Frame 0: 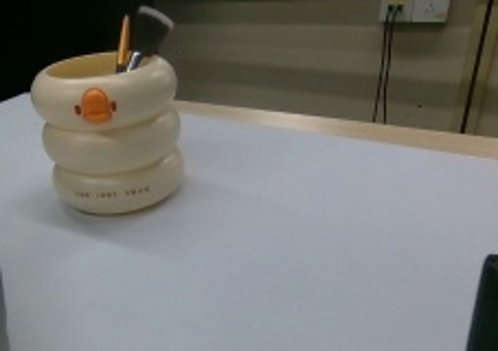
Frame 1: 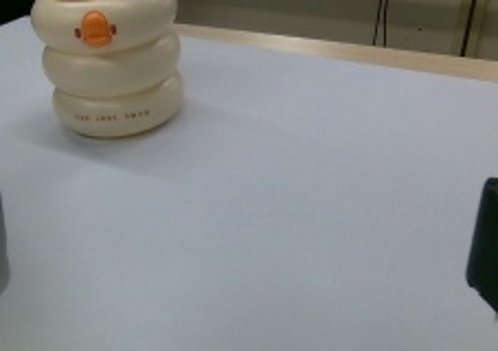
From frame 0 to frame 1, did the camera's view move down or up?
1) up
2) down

2

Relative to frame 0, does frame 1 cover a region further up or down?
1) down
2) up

1

